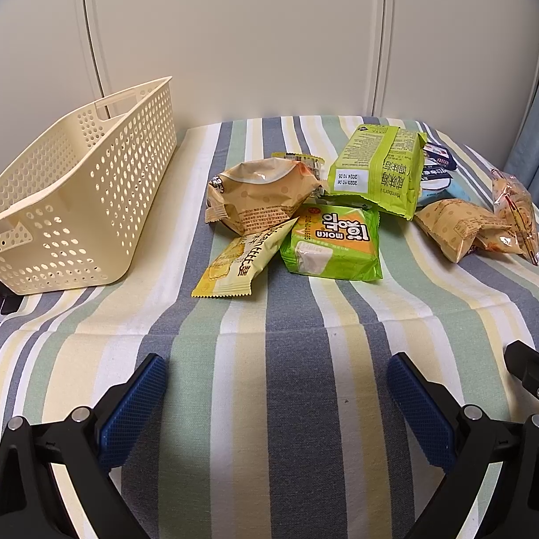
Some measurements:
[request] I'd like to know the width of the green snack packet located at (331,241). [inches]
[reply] about 2.5 inches
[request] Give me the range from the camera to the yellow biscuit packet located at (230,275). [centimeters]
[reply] about 16.8 centimeters
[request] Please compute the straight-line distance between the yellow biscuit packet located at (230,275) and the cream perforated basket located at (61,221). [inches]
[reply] about 4.7 inches
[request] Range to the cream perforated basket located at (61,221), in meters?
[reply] about 0.129 meters
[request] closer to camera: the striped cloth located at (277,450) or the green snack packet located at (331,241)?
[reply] the striped cloth
